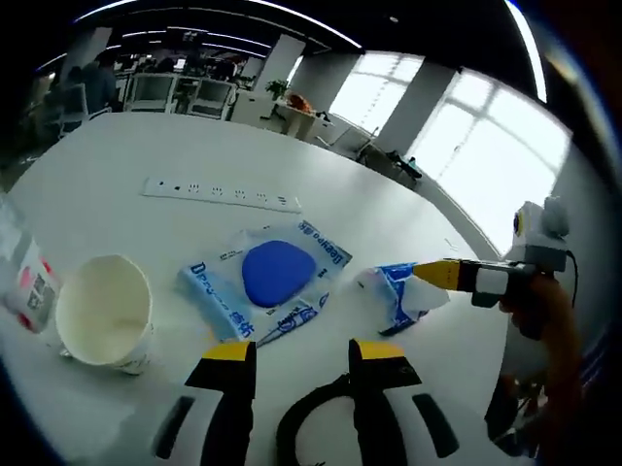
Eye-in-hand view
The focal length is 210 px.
Out of the spot at pixel (x=226, y=97) and the spot at pixel (x=414, y=103), which is closer in? The spot at pixel (x=226, y=97).
depth from camera for the spot at pixel (x=311, y=116) About 9.4 feet.
Determine whether the spot at pixel (x=279, y=102) or the spot at pixel (x=149, y=202) is closer to the camera. The spot at pixel (x=149, y=202).
Estimate the camera's range to the spot at pixel (x=172, y=154). About 1.2 feet.
i need the depth for the spot at pixel (x=471, y=193) About 5.7 feet.
